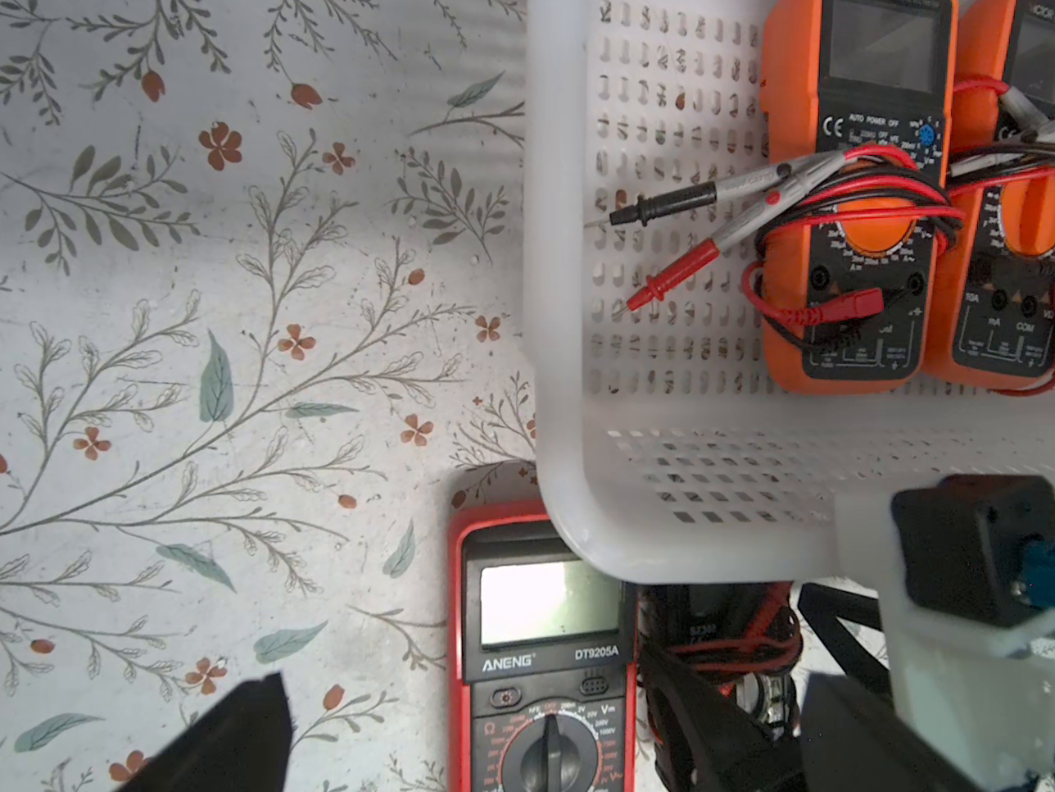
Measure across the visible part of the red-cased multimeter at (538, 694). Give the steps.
Actual size ≈ 8.4 cm
Opposite edges: (450, 694), (635, 694)
Size in the image = 635 - 450 = 185 px
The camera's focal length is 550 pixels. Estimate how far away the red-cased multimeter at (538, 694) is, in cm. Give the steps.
Distance from the camera = focal length × actual size / size in the image = 550 × 8.4 / 185 = 25.0 cm
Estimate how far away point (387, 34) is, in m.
0.237
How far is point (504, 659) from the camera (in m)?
0.238
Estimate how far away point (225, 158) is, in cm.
22.7
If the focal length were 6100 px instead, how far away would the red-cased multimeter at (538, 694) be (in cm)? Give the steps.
Distance from the camera = focal length × actual size / size in the image = 6100 × 8.4 / 185 = 277.0 cm
